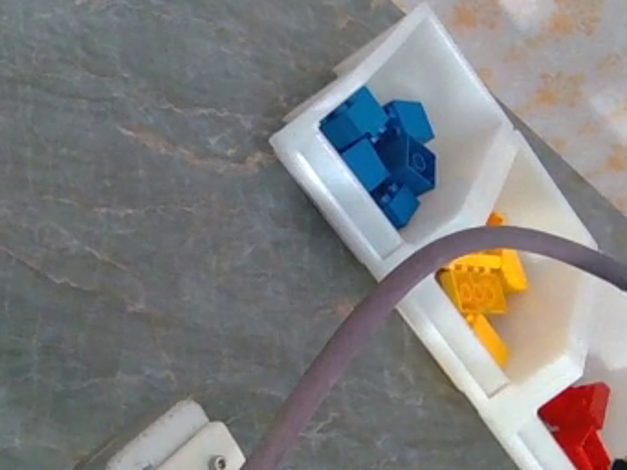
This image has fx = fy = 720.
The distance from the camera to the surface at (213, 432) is 22 cm.
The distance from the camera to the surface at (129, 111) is 40 cm.
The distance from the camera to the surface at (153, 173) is 40 cm.
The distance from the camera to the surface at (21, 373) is 31 cm.
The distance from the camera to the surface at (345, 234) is 46 cm.
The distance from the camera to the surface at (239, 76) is 49 cm.
